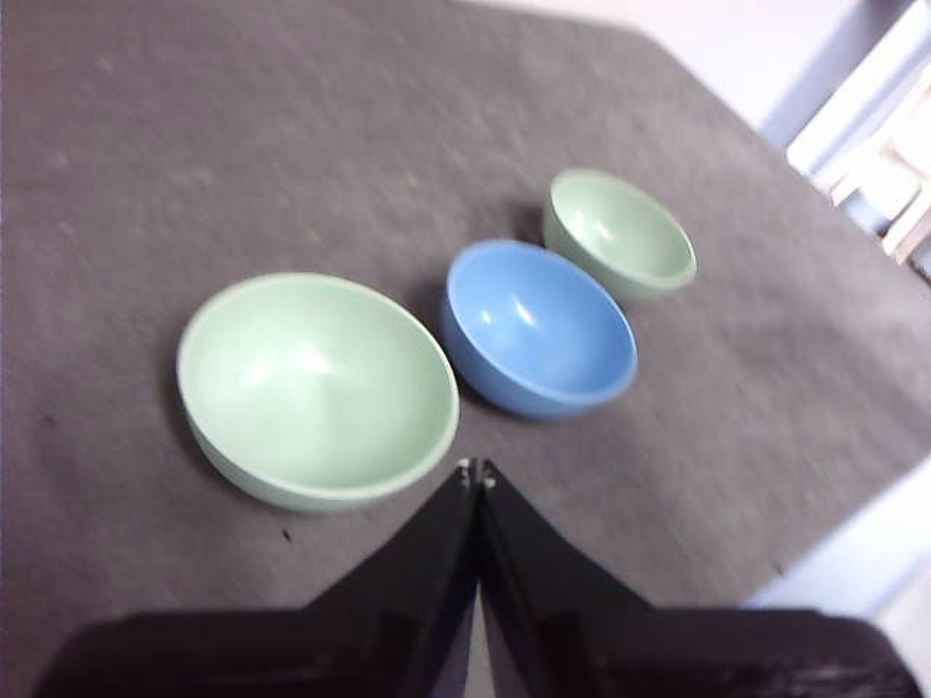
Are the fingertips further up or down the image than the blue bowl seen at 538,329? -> down
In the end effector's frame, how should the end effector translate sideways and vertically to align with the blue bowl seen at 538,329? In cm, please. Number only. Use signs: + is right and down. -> 4.6, 8.8
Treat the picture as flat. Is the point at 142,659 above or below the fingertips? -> below
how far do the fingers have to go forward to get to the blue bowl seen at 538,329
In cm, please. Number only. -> 36.4
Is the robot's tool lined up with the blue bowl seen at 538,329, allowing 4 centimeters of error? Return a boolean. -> false
